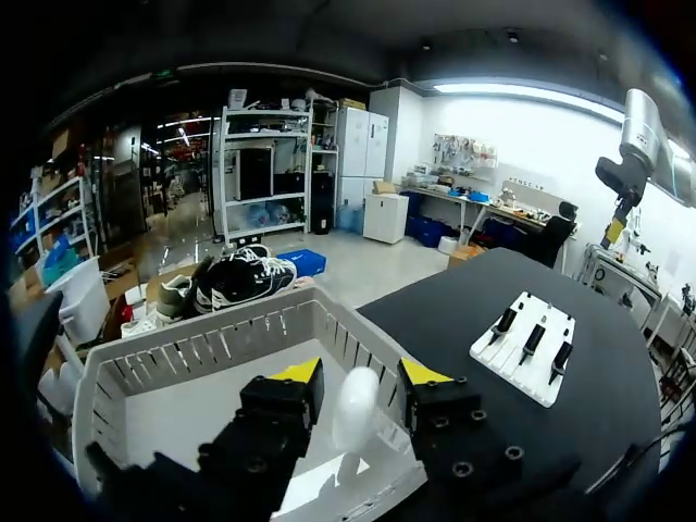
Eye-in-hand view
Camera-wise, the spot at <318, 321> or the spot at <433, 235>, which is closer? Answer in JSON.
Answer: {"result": "spot at <318, 321>"}
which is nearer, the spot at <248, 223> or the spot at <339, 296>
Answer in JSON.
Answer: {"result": "spot at <339, 296>"}
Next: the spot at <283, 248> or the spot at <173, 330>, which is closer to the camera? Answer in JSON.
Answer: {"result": "spot at <173, 330>"}
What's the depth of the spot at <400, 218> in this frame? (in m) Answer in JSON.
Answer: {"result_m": 2.88}
